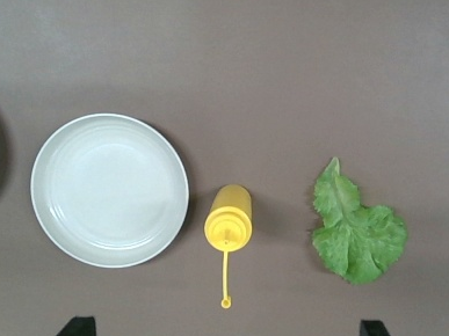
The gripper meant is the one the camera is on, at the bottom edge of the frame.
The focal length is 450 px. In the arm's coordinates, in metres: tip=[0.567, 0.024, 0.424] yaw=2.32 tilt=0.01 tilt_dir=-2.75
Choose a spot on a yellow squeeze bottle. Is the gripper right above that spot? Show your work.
Yellow squeeze bottle: at (229, 218)
Where the gripper would land: (249, 177)
Gap right in the picture: about -0.018 m
Gap up in the picture: about -0.021 m
Picture right, in the arm's axes = (cos(yaw), sin(yaw)) = (cos(2.32), sin(2.32)) = (-0.681, 0.732)
Picture up, in the arm's axes = (-sin(yaw), cos(yaw)) = (-0.732, -0.681)
Move = gap right * picture right + gap up * picture up = -0.018 * (-0.681, 0.732) + (-0.021) * (-0.732, -0.681) = (0.028, 0.001) m
Target = tip + move = (0.567, 0.024) + (0.028, 0.001) = (0.595, 0.025) m
Length of the move = sqrt(0.028^2 + 0.001^2) = 0.028 m
Lined up (within 0.02 m)? 0.028 >= 0.02, so no
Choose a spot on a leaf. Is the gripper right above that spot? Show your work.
Leaf: at (360, 240)
Where the gripper would land: (249, 177)
Gap right in the picture: about 0.145 m
Gap up in the picture: about -0.084 m
Picture right, in the arm's axes = (cos(yaw), sin(yaw)) = (cos(2.32), sin(2.32)) = (-0.681, 0.732)
Picture up, in the arm's axes = (-sin(yaw), cos(yaw)) = (-0.732, -0.681)
Move = gap right * picture right + gap up * picture up = 0.145 * (-0.681, 0.732) + (-0.084) * (-0.732, -0.681) = (-0.037, 0.163) m
Target = tip + move = (0.567, 0.024) + (-0.037, 0.163) = (0.530, 0.187) m
Length of the move = sqrt((-0.037)^2 + 0.163^2) = 0.167 m
Lined up (within 0.02 m)? 0.167 >= 0.02, so no
